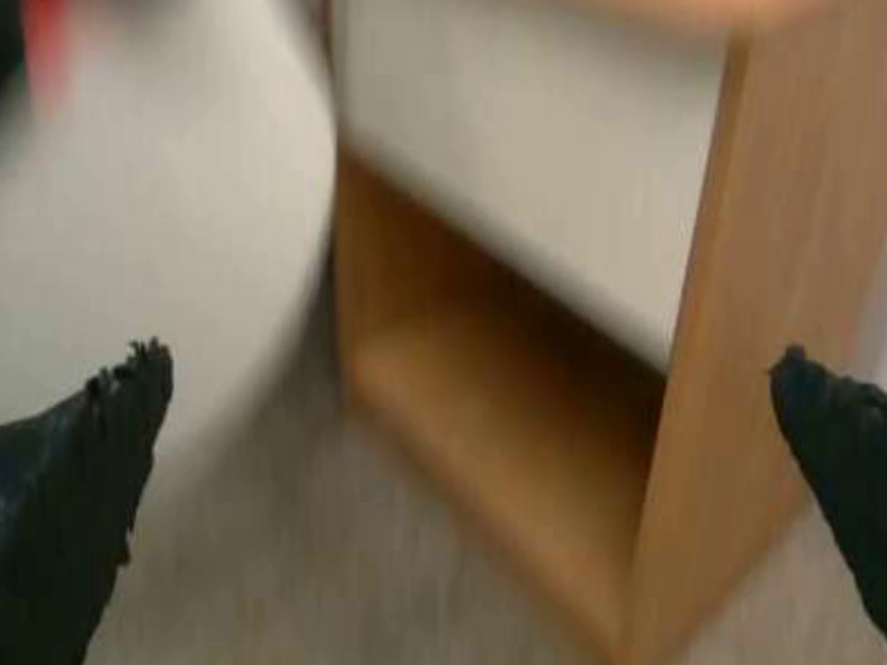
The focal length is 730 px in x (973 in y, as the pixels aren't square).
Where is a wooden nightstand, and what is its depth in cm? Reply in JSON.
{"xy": [627, 151], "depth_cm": 43.7}
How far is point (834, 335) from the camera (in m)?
0.611
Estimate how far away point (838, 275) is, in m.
0.570
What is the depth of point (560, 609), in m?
0.649
